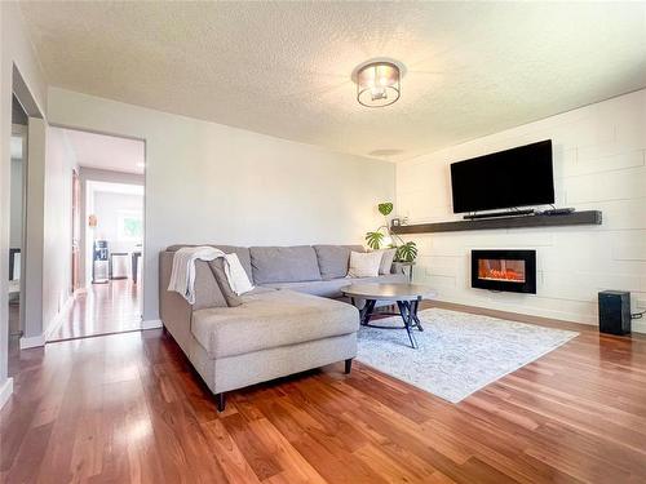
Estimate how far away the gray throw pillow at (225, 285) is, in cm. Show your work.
Opposite edges: (213, 259), (236, 306)
Real span ≈ 34.5 cm
Apparent span = √((236 - 213)² + (306 - 259)²) = 52 px
Focal length ≈ 310 px
Depth = focal length · real span / apparent span = 310 · 34.5 / 52 = 205.7 cm
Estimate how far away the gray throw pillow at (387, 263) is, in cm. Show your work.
Opposite edges: (389, 248), (384, 275)
Real span ≈ 37.5 cm
Apparent span = √((389 - 384)² + (275 - 248)²) = 27 px
Depth = focal length · real span / apparent span = 310 · 37.5 / 27 = 430.6 cm
